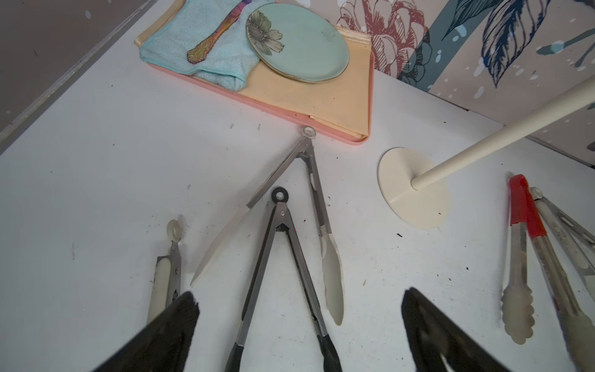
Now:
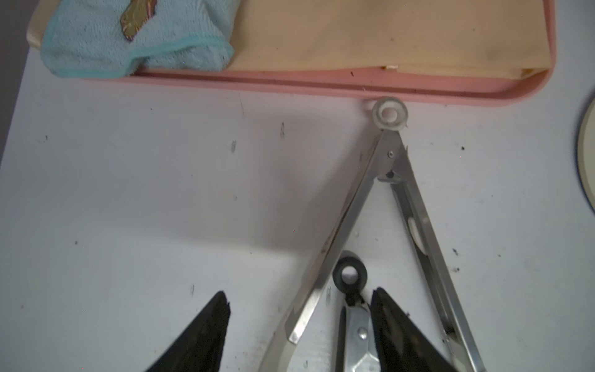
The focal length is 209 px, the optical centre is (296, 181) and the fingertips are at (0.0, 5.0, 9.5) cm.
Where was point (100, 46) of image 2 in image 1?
[174, 58]
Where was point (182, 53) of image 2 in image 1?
[219, 77]
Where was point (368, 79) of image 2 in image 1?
[302, 118]
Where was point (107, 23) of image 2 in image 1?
[180, 50]
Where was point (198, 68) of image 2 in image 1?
[224, 86]
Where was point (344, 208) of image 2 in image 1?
[282, 162]
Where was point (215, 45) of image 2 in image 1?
[240, 79]
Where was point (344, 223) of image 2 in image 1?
[281, 166]
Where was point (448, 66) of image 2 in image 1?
[333, 124]
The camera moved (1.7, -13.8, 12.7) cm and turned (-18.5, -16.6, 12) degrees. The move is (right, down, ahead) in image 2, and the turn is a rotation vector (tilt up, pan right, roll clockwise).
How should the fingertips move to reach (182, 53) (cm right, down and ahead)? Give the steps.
In image 1: (219, 77)
Lens distortion: small, but non-square pixels can throw off triangulation
Depth ≈ 15.1 cm
Right of the camera ≈ -8.2 cm
Down from the camera ≈ -8.7 cm
From the fingertips = (right, down, depth) − fingertips = (-8.2, -8.7, 15.1) − (0.0, 5.0, 9.5) = (-8.2, -13.7, 5.6) cm
Between the fingers? no
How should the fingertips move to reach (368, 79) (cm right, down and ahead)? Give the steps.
In image 1: (302, 118)
Lens distortion: small
With the camera's turn undone = (302, 118) rotated by (18.5, 16.6, -12) degrees = (347, 21)
Disparity in y = 21 − 79 = -58 px
Pixels from centre = 21 − 181 = -160 px
Depth = (focal length × move down − pixels from centre × move ahead) ÷ disparity = (209 × (-13.8) − (-160) × 12.7) ÷ (-58) = (-2884.2 − (-2032)) ÷ (-58) = -852.2 ÷ (-58) = 14.7 cm
Right of the camera ≈ 5.1 cm
Down from the camera ≈ -6.7 cm
From the fingertips = (right, down, depth) − fingertips = (5.1, -6.7, 14.7) − (0.0, 5.0, 9.5) = (5.1, -11.7, 5.2) cm
Between the fingers? no
